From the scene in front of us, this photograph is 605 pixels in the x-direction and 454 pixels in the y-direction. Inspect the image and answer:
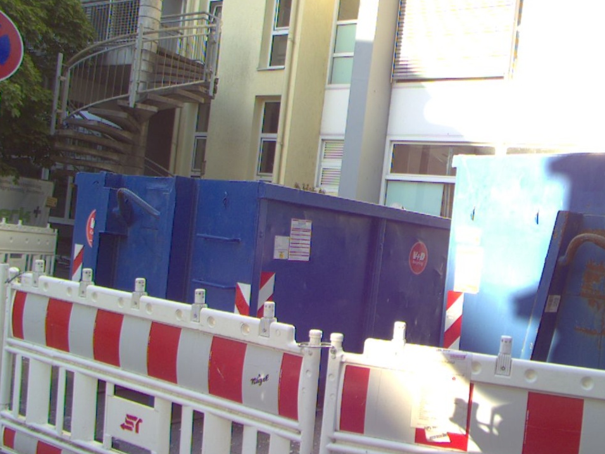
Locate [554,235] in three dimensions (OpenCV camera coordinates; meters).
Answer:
(1.50, 0.04, 3.55)

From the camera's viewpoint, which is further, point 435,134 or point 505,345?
point 435,134

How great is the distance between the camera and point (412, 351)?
5.68m

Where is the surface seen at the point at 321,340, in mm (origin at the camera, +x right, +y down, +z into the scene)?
(150, 838, 4819)

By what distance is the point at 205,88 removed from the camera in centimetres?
1154

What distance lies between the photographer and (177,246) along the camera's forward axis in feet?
15.4

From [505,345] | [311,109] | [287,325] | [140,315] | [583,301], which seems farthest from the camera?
[311,109]

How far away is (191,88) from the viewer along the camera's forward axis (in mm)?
11079

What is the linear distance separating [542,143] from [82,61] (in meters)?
7.45

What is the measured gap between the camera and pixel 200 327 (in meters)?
4.54

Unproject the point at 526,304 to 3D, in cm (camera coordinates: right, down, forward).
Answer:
(137, 46, 366)

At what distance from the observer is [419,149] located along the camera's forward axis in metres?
12.6

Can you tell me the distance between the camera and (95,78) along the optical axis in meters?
13.6

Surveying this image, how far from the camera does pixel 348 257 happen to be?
16.3ft

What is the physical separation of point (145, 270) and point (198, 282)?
0.69m

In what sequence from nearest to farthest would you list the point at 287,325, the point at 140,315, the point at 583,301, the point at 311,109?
the point at 583,301
the point at 287,325
the point at 140,315
the point at 311,109

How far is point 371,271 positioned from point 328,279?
19.6 inches

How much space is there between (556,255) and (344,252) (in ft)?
6.31

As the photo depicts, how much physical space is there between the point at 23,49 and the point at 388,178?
7429 mm

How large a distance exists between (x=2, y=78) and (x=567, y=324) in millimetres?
4734

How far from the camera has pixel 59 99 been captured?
11.2m

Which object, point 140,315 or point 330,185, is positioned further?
point 330,185

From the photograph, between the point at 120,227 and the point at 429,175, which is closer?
the point at 120,227
